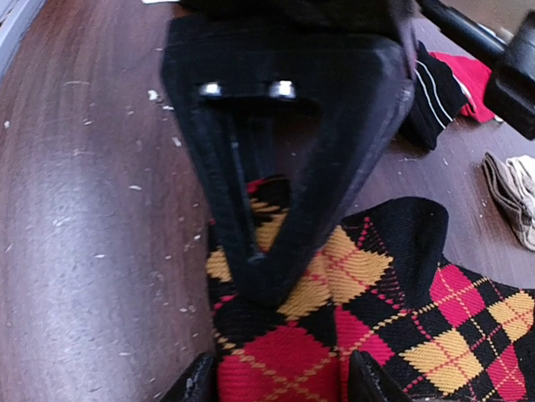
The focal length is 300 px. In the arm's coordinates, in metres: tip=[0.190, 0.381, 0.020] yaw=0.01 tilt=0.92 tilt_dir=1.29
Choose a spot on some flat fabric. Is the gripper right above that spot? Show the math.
Flat fabric: at (283, 368)
Where the gripper would land: (283, 368)
Gap right in the picture ~ -0.006 m
Gap up in the picture ~ 0.001 m
Picture right, in the arm's axes = (cos(yaw), sin(yaw)) = (cos(0.01), sin(0.01)) = (1.000, 0.010)
Picture up, in the arm's axes = (-sin(yaw), cos(yaw)) = (-0.010, 1.000)
Move = gap right * picture right + gap up * picture up = -0.006 * (1.000, 0.010) + 0.001 * (-0.010, 1.000) = (-0.006, 0.001) m
Target = tip + move = (0.190, 0.381) + (-0.006, 0.001) = (0.184, 0.382) m
Distance to move = sqrt((-0.006)**2 + 0.001**2) = 0.006 m
Lined up (within 0.02 m)? 0.006 < 0.02, so yes
